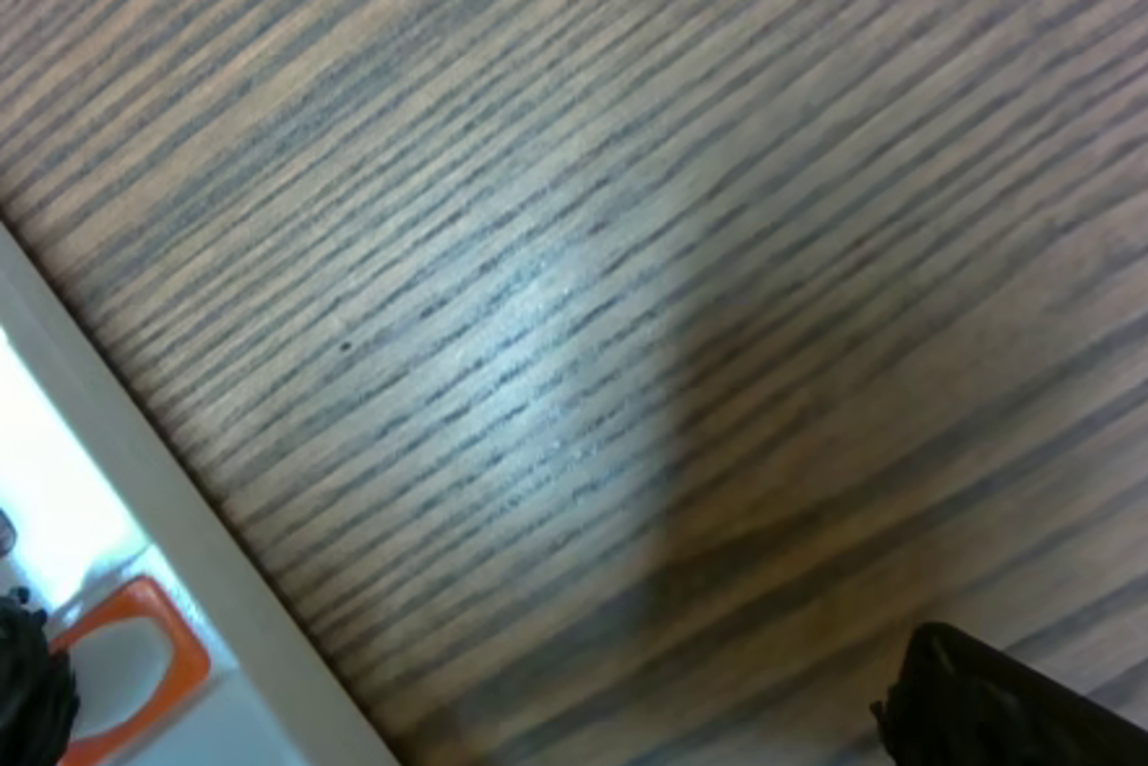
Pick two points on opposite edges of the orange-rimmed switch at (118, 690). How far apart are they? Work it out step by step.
Real span ~ 1.6 cm
Edges: (71, 627), (148, 729)
Apparent span = sqrt((148 - 71)**2 + (729 - 627)**2) = 128 px
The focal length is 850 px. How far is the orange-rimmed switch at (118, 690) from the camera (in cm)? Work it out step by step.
Depth = focal length * real span / apparent span = 850 * 1.6 / 128 = 10.6 cm
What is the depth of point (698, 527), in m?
0.111
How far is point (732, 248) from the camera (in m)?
0.111
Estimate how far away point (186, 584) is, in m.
0.109
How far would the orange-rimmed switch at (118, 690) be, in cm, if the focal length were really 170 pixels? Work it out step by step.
Depth = focal length * real span / apparent span = 170 * 1.6 / 128 = 2.1 cm
